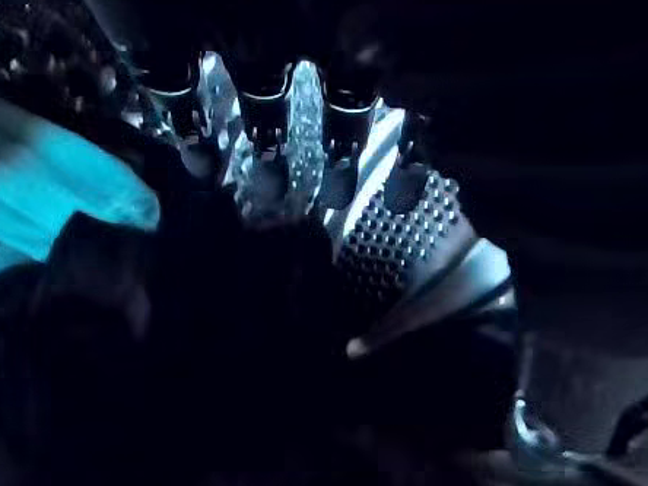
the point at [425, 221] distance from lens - 0.437 m
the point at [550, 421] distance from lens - 0.085 m
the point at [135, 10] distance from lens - 0.095 m
